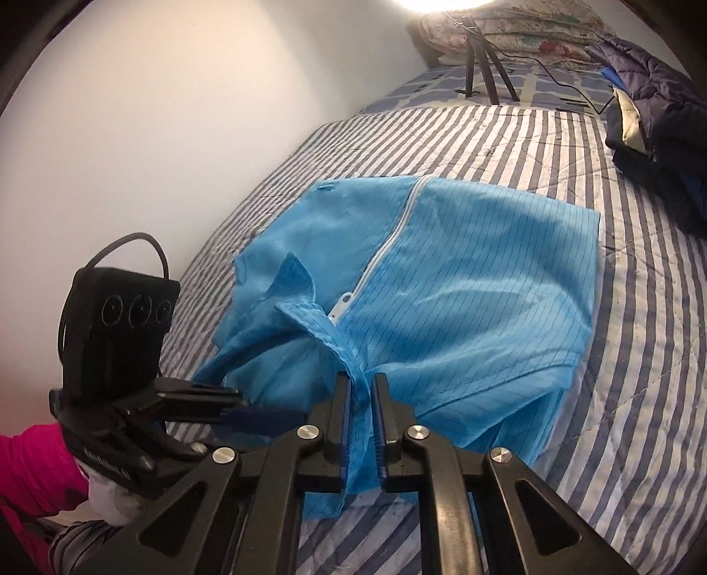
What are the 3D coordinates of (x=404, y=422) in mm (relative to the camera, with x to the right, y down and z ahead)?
(18, 40, 86)

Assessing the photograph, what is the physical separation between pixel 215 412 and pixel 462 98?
0.671 metres

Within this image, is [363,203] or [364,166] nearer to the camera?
[363,203]

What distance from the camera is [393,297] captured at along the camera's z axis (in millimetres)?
172

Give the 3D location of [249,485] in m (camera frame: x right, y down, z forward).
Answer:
(-0.029, 0.052, 0.062)

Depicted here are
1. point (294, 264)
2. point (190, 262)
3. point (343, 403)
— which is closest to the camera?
point (343, 403)

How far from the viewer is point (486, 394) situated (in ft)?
0.351

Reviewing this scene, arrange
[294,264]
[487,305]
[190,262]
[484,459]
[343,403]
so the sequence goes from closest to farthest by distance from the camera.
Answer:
[484,459]
[343,403]
[487,305]
[294,264]
[190,262]

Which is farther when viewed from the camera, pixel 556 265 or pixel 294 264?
pixel 294 264

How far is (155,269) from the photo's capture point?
0.459m

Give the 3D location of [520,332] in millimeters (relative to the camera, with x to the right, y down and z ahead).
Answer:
(85, 14, 118)

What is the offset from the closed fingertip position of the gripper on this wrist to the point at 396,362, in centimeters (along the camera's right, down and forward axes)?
(2.4, -0.4, 2.1)

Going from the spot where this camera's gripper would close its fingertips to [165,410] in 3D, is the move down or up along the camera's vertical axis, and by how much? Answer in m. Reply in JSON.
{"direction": "down", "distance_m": 0.038}

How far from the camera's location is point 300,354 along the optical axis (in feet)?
0.568

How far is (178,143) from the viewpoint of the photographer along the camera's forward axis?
41.5 centimetres

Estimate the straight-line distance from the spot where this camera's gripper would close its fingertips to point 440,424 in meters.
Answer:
0.047

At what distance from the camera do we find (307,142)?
56.5 cm

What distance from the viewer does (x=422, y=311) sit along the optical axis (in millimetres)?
155

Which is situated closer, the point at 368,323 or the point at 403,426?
the point at 403,426

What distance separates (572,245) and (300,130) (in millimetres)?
652

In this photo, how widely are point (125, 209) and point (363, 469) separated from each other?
0.604m

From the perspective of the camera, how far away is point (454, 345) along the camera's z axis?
0.450ft

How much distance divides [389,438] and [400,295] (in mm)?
107

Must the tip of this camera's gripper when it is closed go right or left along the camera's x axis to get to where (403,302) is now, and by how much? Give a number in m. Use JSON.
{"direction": "right", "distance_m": 0.030}

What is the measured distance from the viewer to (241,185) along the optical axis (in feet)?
1.764

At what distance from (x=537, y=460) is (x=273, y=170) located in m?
0.686

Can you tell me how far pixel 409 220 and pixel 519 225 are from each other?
83 millimetres
